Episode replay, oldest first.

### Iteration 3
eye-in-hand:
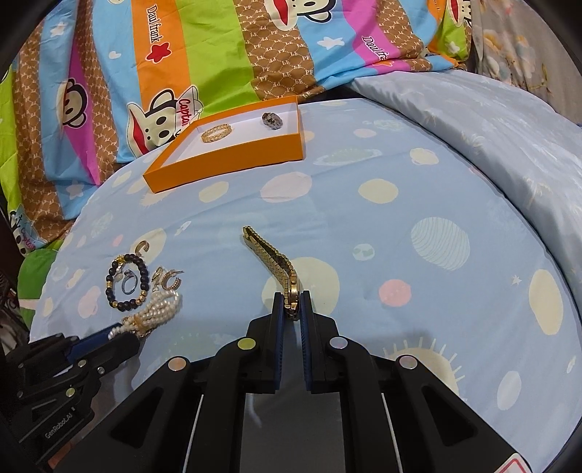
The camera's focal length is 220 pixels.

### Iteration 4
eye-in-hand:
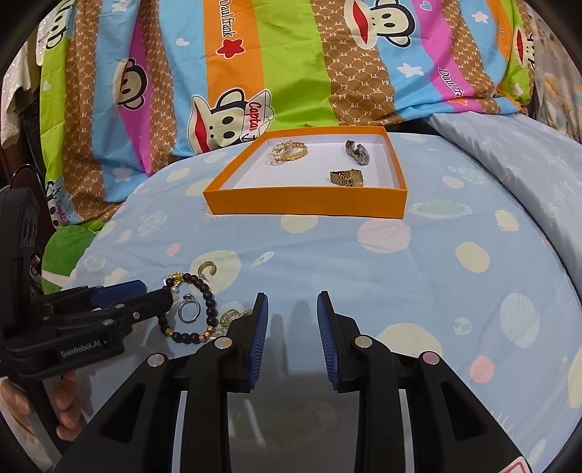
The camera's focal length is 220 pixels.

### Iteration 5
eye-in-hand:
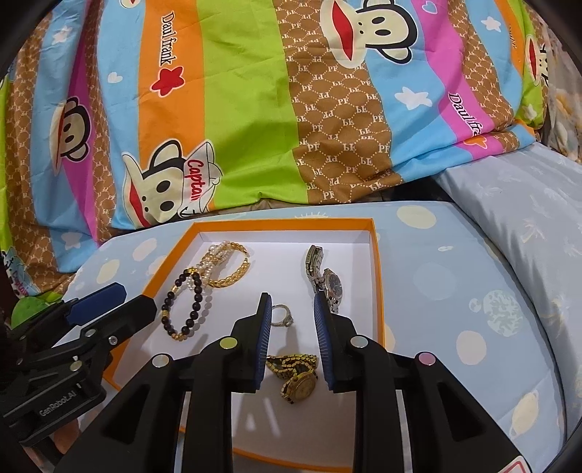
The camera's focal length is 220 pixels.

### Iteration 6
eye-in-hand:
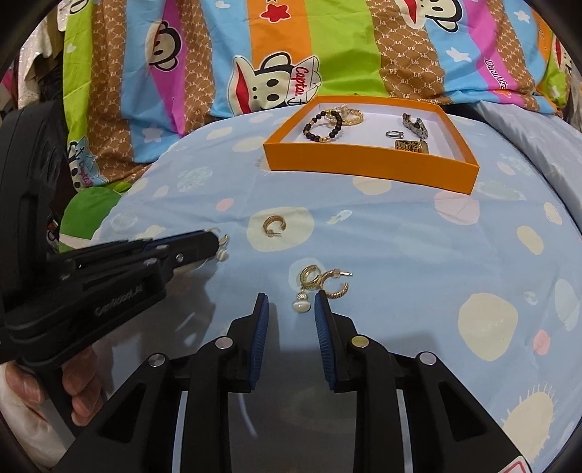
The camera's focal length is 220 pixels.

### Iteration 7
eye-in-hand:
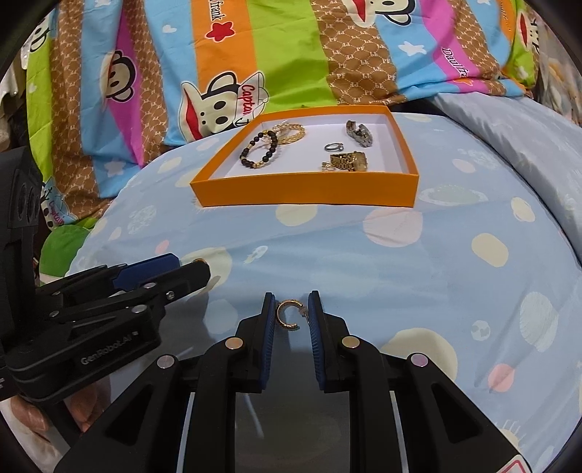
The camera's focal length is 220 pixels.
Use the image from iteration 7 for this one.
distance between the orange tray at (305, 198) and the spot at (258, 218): 1.8 inches
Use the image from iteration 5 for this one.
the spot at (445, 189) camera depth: 10.3 inches
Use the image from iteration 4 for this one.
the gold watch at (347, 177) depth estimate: 9.4 inches
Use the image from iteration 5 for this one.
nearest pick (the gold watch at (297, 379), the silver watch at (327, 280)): the gold watch
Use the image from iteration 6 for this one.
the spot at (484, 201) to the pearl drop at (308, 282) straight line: 7.1 inches
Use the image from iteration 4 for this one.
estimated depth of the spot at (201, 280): 7.0 inches
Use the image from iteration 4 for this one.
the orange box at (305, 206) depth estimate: 8.3 inches
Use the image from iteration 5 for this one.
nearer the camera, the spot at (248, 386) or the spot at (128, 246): the spot at (248, 386)
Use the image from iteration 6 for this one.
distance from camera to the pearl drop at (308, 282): 5.4 inches
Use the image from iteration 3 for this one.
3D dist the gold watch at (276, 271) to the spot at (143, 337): 4.4 inches
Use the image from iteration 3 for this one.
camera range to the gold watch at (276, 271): 5.6 inches
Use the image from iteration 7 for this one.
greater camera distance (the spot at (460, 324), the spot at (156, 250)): the spot at (156, 250)
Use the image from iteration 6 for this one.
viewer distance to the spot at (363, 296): 4.9 inches
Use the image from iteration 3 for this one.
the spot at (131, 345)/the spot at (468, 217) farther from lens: the spot at (468, 217)
